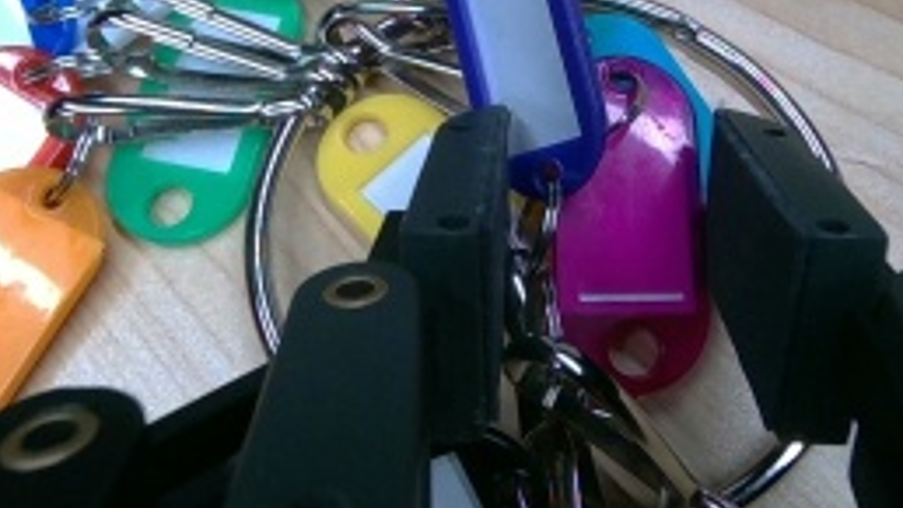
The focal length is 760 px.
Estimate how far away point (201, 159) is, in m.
0.116
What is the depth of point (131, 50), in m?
0.115
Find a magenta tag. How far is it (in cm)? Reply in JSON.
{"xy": [628, 292], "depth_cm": 10.2}
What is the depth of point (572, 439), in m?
0.087
